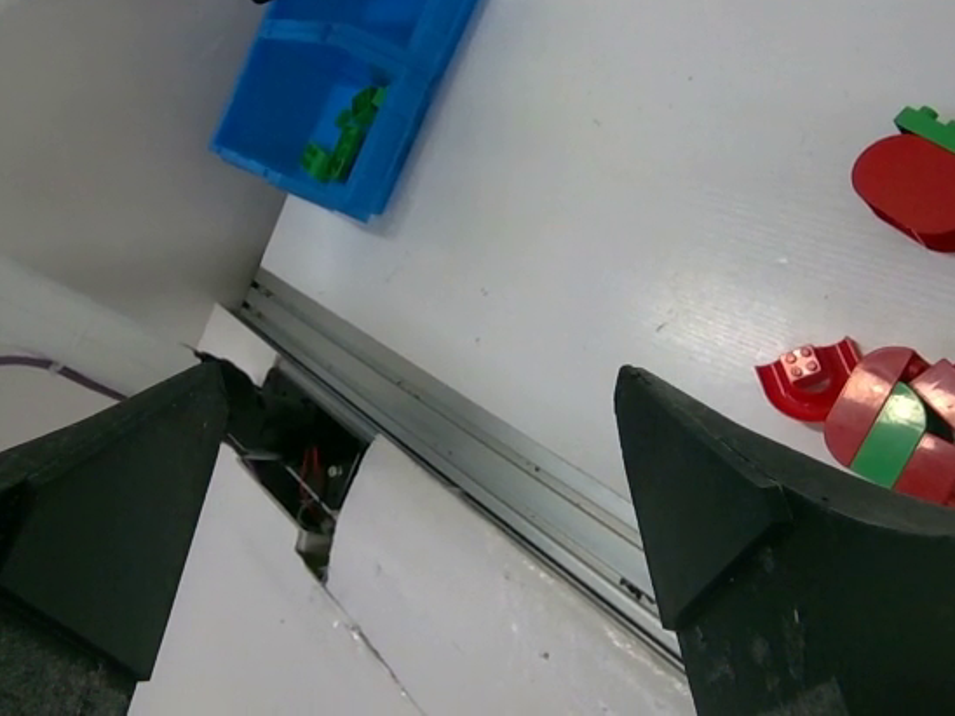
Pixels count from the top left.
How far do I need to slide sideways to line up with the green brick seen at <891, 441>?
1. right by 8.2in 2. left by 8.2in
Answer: 1. right by 8.2in
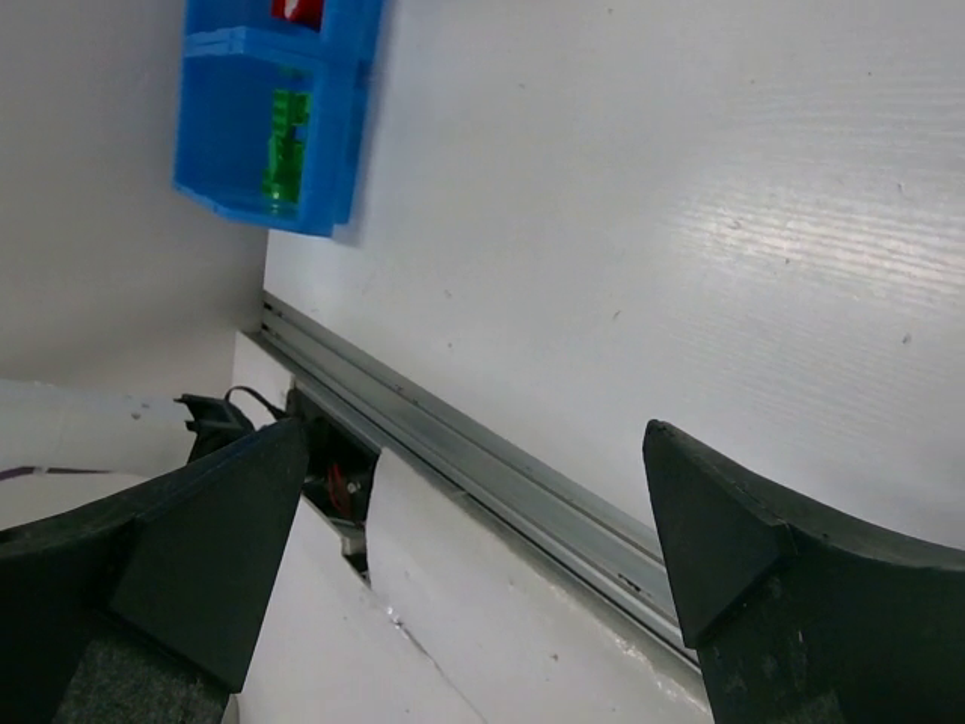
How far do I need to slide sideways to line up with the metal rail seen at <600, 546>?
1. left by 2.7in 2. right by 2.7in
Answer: 2. right by 2.7in
